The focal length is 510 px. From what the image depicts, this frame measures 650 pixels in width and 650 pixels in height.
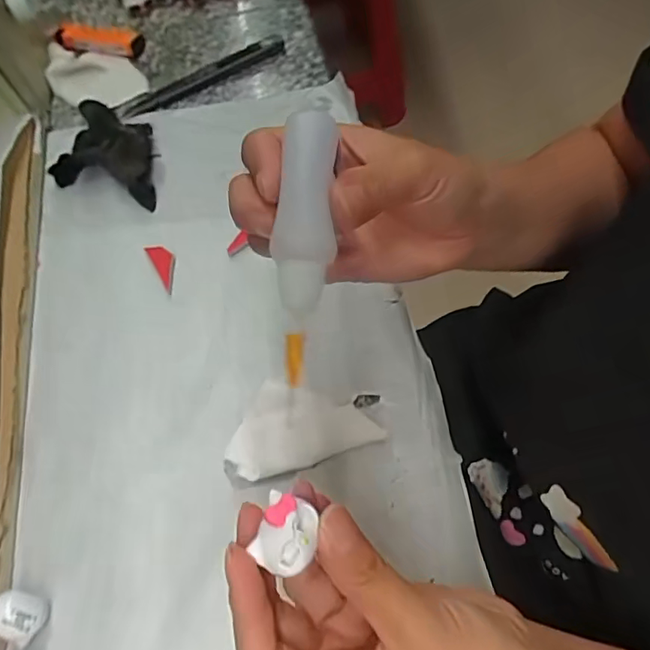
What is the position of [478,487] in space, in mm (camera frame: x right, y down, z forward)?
(103, 110, 342)

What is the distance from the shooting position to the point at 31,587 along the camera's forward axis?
0.261 m

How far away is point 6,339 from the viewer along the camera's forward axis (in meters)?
0.316

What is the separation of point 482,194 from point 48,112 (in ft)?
1.213

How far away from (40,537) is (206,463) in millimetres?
93

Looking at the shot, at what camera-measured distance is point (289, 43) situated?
433mm

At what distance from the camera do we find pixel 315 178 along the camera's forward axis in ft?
0.542

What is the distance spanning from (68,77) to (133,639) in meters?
0.414

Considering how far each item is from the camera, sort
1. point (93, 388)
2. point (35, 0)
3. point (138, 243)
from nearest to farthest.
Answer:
point (93, 388) → point (138, 243) → point (35, 0)

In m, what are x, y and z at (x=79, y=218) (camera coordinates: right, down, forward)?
(-0.179, -0.078, 0.370)

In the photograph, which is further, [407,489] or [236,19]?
[236,19]

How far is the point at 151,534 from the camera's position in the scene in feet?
0.888

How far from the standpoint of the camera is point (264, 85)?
0.416m

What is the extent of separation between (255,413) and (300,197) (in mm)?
163

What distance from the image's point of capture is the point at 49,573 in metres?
0.264

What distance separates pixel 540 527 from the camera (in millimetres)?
299

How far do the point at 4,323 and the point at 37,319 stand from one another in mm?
19

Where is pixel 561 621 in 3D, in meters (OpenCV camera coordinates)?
(0.136, 0.171, 0.292)

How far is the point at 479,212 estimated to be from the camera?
0.720ft

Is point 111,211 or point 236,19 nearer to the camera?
point 111,211

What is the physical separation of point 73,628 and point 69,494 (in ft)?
0.217

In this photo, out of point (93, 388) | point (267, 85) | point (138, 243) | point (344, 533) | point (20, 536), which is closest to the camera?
point (344, 533)

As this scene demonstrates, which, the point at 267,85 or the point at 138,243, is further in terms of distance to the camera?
the point at 267,85
